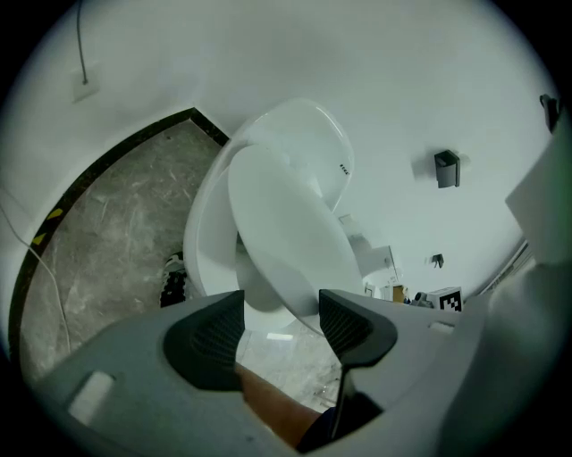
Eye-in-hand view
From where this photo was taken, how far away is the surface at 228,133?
About 68.5 cm.

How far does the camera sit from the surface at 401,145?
About 48.2 cm.

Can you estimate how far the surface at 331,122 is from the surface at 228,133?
About 65.4 cm.

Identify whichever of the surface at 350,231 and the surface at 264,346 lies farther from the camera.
The surface at 350,231.

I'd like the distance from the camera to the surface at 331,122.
About 32.3 cm.

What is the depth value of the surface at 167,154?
About 51.1 cm.

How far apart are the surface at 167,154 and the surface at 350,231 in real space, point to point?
About 133.4 cm.

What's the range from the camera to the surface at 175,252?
About 47.5 cm.

